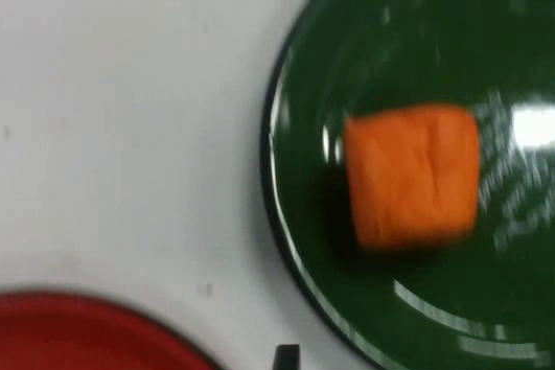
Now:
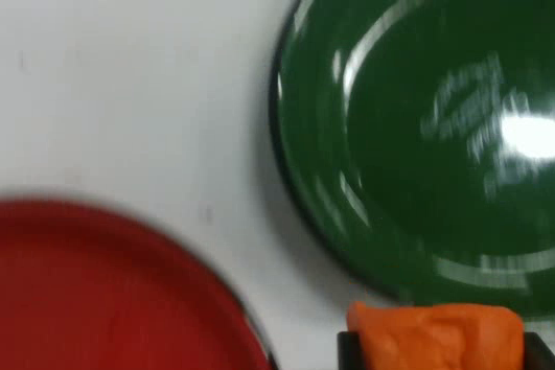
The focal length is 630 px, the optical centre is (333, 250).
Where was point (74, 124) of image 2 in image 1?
[68, 206]
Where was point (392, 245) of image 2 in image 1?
[399, 313]
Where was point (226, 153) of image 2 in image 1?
[223, 225]
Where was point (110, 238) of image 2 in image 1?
[109, 327]
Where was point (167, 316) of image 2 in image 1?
out of view
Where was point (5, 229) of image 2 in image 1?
[3, 325]
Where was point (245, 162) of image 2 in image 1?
[243, 233]
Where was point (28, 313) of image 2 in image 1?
out of view
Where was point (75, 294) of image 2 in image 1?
out of view
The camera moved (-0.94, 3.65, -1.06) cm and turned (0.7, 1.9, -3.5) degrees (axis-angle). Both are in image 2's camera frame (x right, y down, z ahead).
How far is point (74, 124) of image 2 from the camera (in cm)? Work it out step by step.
In image 1: (68, 206)
Lens distortion: small
Corrected for the turn = (68, 206) rotated by (-0.7, -1.9, 3.5) degrees = (46, 196)
Disparity in y = 196 - 124 = 72 px
Pixels from centre = 196 - 250 = -54 px
Depth = (focal length * move down - pixels from centre * move ahead) / disparity = (630 * 3.65 - (-54) * (-1.06)) / 72 = (2299.5 - 57.24) / 72 = 2242.26 / 72 = 31.1 cm
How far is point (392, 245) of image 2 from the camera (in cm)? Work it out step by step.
In image 1: (399, 313)
Lens distortion: small
Corrected for the turn = (399, 313) rotated by (-0.7, -1.9, 3.5) degrees = (374, 324)
Disparity in y = 324 - 245 = 79 px
Pixels from centre = 324 - 250 = 74 px
Depth = (focal length * move down - pixels from centre * move ahead) / disparity = (630 * 3.65 - 74 * (-1.06)) / 79 = (2299.5 - (-78.44)) / 79 = 2377.94 / 79 = 30.1 cm
